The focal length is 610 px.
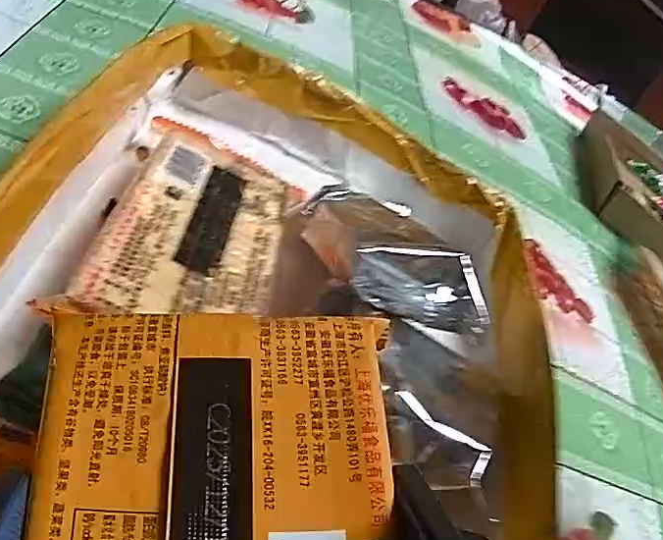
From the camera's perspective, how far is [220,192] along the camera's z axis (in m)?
0.209

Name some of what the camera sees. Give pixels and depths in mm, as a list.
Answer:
- orange packet [209, 518]: 100 mm

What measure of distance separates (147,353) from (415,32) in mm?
523

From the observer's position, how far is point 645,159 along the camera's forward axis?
2.005ft

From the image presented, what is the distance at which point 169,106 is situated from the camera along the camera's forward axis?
0.881 ft

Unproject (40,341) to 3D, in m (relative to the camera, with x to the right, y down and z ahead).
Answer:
(-0.084, 0.020, 0.161)

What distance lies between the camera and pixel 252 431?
0.114m

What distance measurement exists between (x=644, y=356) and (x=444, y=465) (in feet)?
0.825

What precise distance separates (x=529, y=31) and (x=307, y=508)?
1.896 m

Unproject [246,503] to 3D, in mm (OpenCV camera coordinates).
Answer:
(-14, 42, 103)

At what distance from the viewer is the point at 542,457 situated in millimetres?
192

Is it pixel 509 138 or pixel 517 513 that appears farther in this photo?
pixel 509 138

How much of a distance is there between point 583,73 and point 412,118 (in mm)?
1692

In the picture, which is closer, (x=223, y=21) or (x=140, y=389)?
(x=140, y=389)

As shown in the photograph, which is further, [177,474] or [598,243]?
[598,243]

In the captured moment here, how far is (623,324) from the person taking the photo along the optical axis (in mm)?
373

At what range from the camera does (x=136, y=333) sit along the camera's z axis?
129 millimetres

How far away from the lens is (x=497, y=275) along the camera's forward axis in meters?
0.278
